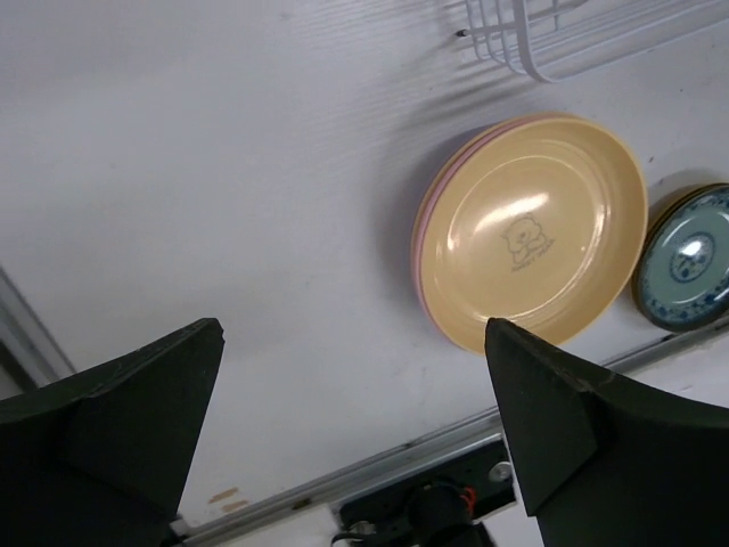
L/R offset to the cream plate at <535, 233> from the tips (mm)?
153 millimetres to the right
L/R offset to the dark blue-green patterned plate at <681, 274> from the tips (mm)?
323 millimetres to the right
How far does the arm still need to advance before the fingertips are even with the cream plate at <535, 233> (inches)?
7.6 inches
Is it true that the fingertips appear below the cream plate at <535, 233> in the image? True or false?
True
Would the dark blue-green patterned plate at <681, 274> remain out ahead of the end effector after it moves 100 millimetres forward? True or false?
True
